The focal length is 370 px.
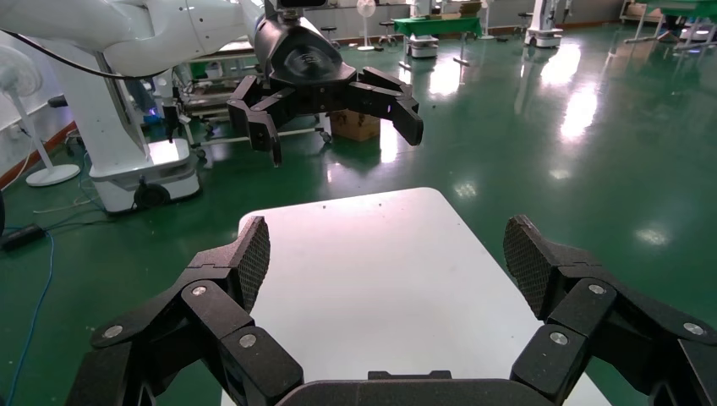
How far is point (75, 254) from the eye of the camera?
1.847 meters

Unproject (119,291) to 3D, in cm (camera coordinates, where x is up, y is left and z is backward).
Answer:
(-37.4, 106.9, -161.9)

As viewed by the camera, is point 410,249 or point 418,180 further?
point 418,180

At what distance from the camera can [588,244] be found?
1718 mm

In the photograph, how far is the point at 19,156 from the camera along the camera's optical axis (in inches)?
107.94

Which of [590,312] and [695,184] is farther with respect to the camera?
[695,184]

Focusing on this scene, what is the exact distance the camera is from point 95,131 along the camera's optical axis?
6.098 feet

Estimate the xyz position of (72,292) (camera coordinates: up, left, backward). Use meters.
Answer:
(-0.379, 1.284, -1.624)

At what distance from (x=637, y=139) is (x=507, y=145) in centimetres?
92.5

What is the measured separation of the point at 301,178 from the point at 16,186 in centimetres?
194.3

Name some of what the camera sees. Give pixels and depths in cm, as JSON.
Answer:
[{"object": "white table", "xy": [363, 271], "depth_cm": 80.6}]

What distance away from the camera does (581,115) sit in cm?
299.3

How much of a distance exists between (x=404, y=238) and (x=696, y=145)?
2728 millimetres

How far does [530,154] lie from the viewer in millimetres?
2469

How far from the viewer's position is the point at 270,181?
7.790 feet

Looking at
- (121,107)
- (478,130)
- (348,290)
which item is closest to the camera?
(348,290)

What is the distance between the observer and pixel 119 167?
1.989 m

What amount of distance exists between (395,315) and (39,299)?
1.729 meters
